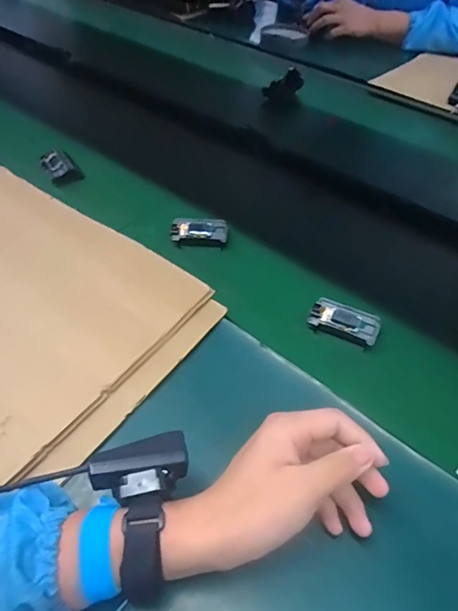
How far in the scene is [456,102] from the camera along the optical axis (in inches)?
31.72

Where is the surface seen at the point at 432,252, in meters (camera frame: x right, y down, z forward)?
(0.325, -0.084, 0.712)

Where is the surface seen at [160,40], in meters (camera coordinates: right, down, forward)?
(-0.174, -0.673, 1.134)

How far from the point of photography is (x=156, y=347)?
0.454 m

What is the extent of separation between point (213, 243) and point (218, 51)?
85.4 cm

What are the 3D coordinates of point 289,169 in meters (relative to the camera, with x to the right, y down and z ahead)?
(0.102, -0.227, 0.747)

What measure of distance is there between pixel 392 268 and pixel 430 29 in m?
0.644

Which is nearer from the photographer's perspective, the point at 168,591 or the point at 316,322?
the point at 168,591

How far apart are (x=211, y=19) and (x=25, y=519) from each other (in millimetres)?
1265

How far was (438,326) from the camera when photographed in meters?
0.720

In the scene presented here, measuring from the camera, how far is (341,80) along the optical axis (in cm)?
84.3

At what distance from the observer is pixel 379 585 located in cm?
32.7

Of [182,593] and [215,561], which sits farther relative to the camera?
[182,593]

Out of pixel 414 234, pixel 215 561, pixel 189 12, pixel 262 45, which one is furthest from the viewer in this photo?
pixel 189 12

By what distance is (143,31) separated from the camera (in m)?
1.133

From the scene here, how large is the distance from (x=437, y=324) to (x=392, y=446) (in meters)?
0.398

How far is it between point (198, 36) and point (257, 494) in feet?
3.902

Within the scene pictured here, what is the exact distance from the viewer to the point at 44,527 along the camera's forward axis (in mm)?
298

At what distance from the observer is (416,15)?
1002 millimetres

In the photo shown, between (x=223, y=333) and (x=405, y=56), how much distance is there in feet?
3.072

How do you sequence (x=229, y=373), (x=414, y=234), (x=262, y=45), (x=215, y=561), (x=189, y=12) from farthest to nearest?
(x=189, y=12), (x=262, y=45), (x=414, y=234), (x=229, y=373), (x=215, y=561)

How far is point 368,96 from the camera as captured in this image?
845 millimetres

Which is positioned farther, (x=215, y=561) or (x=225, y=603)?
(x=225, y=603)
